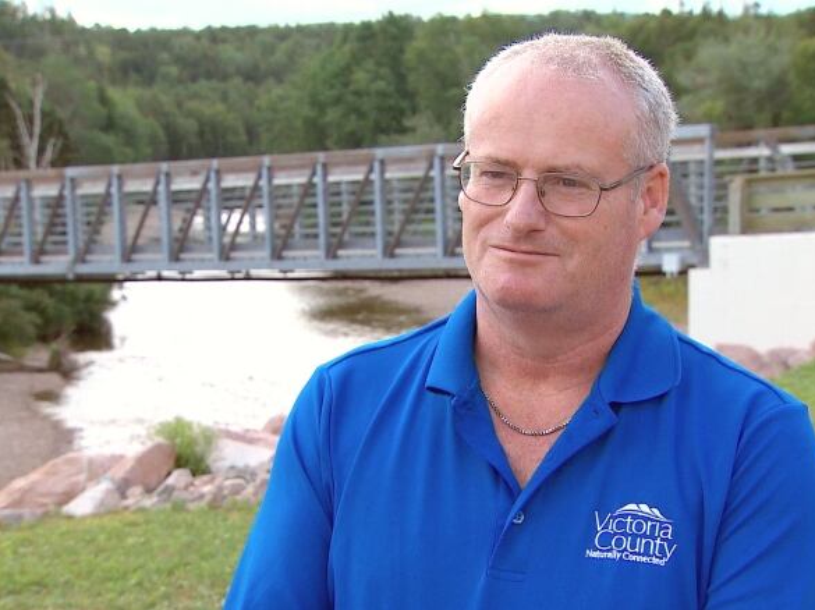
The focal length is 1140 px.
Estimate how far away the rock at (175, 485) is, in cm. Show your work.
Opposite edges: (156, 499), (189, 470)
Physical size ≈ 34.1 cm
Size in the image = √((189 − 156)² + (499 − 470)²) = 44 px
Depth = focal length × physical size ÷ size in the image = 1140 × 34.1 ÷ 44 = 883.5 cm
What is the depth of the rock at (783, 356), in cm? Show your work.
Opposite edges: (765, 355), (807, 356)
Physical size ≈ 40.3 cm
Size in the image = √((807 − 765)² + (356 − 355)²) = 42 px
Depth = focal length × physical size ÷ size in the image = 1140 × 40.3 ÷ 42 = 1093.9 cm
